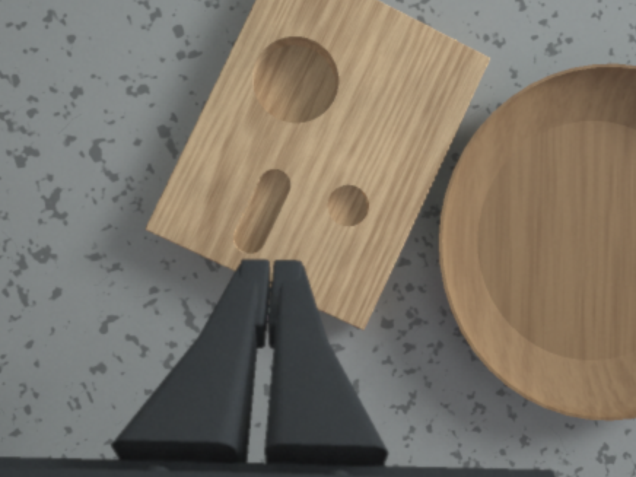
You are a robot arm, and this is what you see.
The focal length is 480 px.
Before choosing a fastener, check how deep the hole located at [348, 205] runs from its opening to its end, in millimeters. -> 5 mm
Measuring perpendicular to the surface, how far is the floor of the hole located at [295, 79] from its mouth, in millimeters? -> 10 mm
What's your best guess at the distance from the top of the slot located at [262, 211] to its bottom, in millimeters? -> 5 mm
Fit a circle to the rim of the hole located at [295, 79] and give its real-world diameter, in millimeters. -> 35 mm
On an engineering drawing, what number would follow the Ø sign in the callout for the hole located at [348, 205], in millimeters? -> 17 mm
